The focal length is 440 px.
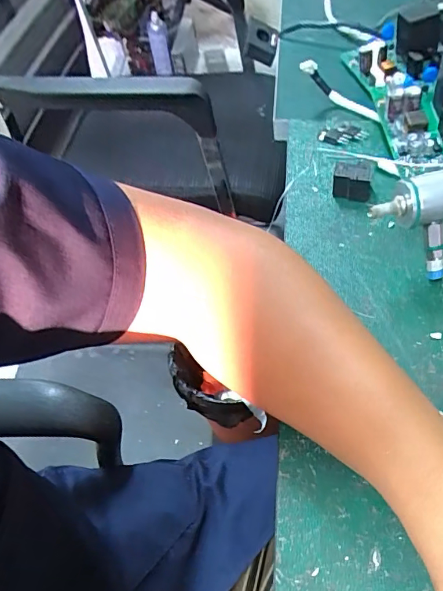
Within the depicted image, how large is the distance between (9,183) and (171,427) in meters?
0.992

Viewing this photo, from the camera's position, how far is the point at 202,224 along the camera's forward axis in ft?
0.970

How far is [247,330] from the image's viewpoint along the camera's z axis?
0.844 ft

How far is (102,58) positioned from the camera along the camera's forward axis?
6.071 ft

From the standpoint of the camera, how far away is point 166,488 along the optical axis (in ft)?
1.430

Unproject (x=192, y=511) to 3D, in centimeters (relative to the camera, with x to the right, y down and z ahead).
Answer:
(-3.0, 21.2, 40.9)

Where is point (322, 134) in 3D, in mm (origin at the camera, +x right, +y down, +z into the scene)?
(105, -146, 483)

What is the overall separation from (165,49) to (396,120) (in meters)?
1.545

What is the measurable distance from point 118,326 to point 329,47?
1.655 feet

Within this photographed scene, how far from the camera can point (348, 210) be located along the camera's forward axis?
407 millimetres

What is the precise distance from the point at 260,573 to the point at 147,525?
12.5 cm

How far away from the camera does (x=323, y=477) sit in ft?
0.779

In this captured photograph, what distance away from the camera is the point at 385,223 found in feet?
1.265

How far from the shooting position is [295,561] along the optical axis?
206 millimetres

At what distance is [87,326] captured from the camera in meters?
0.270

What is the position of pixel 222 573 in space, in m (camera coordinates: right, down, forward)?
(-0.004, 0.261, 0.373)

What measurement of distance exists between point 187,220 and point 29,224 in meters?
0.085
